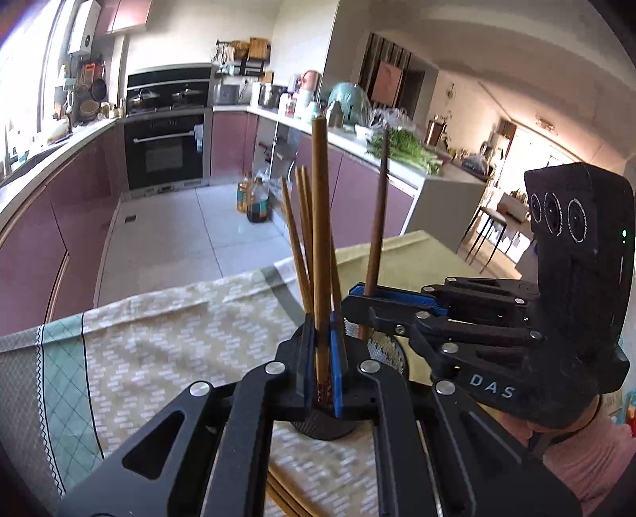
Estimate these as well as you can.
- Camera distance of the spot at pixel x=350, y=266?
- From the lens, the spot at pixel x=350, y=266 is about 38.2 cm away.
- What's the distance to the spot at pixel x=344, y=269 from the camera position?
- Along the camera's viewing axis, the spot at pixel x=344, y=269 is 37.5 cm out.
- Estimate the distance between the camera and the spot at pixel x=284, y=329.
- The spot at pixel x=284, y=329 is at a depth of 27.8 cm.
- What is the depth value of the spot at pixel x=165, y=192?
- The spot at pixel x=165, y=192 sits 193.3 cm from the camera.
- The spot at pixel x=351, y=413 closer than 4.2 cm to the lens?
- no
